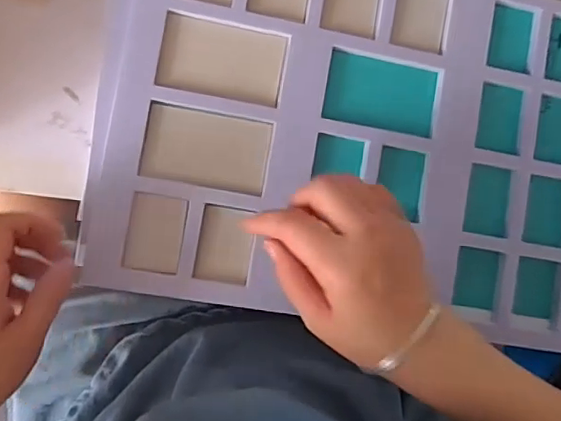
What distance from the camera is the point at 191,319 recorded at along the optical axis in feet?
1.548

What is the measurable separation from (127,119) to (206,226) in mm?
94

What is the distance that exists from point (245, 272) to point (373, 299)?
0.124 meters

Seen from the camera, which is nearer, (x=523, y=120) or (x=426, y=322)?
(x=426, y=322)

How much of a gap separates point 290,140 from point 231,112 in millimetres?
48

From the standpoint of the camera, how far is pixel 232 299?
0.395m

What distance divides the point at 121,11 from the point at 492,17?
0.925ft

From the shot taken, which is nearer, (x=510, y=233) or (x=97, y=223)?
(x=97, y=223)

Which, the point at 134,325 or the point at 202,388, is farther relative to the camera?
the point at 134,325

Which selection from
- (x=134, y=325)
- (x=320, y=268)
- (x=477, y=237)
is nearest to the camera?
(x=320, y=268)

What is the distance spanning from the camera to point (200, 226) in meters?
0.390

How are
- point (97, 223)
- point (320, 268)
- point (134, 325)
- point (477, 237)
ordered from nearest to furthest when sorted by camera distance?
point (320, 268) < point (97, 223) < point (477, 237) < point (134, 325)

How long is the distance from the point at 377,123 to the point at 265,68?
3.71 inches

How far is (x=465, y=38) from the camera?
1.374 feet

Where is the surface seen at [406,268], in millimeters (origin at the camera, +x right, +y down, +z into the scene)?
(69, 31, 302)

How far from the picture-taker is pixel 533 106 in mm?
432

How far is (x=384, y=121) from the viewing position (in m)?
0.410

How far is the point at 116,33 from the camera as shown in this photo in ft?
1.218

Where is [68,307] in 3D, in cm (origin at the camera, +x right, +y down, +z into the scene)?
(-17.8, 8.0, 45.5)

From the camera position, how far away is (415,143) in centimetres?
41.6

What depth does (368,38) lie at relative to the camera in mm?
405

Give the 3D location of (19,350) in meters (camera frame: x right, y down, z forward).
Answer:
(-0.151, 0.080, 0.314)

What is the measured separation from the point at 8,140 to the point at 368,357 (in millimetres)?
327
